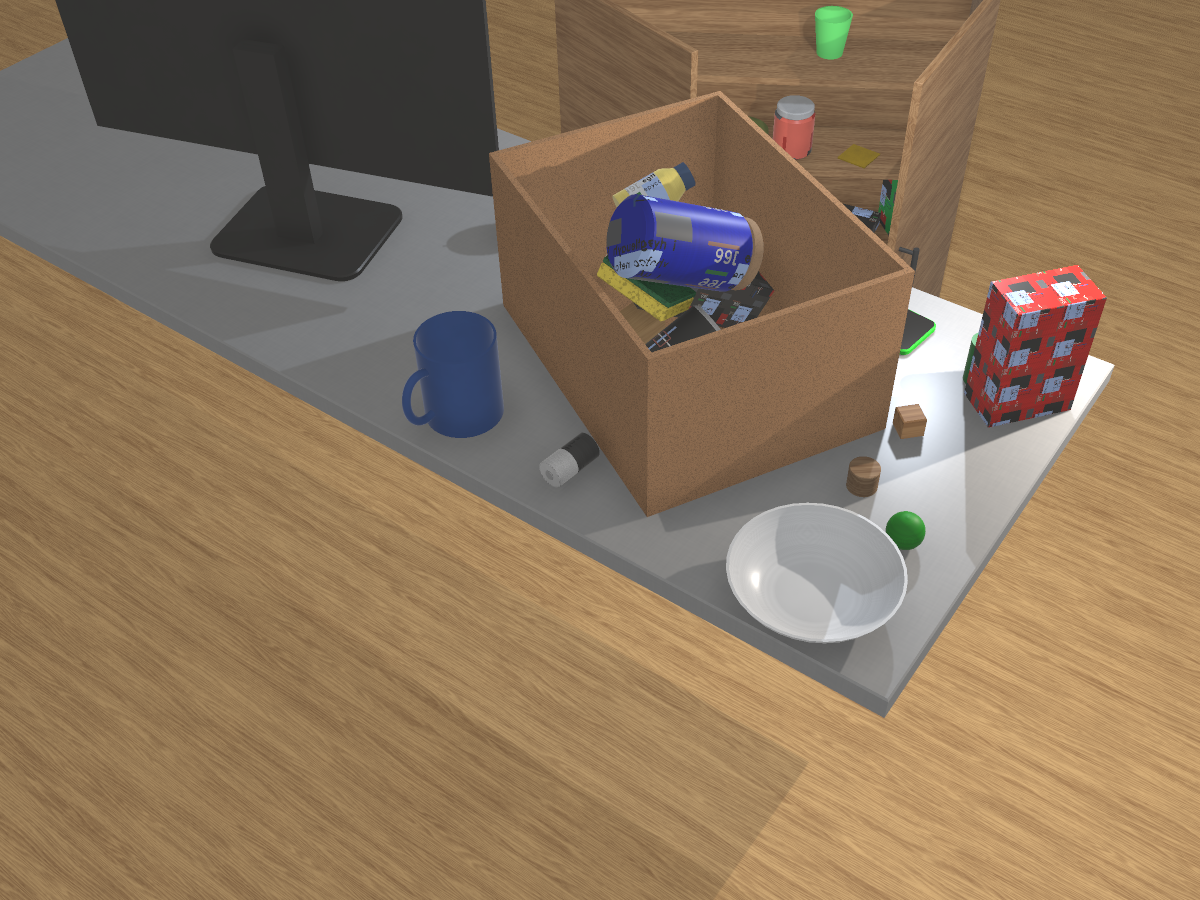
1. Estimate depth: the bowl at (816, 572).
~130 centimeters
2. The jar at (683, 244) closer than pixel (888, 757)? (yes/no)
Yes
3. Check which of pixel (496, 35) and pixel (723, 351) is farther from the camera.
Pixel (496, 35)
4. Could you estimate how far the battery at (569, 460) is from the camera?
~139 centimeters
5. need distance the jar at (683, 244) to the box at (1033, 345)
~39 centimeters
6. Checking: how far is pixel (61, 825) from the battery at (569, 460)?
~119 centimeters
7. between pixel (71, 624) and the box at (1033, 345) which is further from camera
Pixel (71, 624)
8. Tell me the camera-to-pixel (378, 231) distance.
~173 centimeters
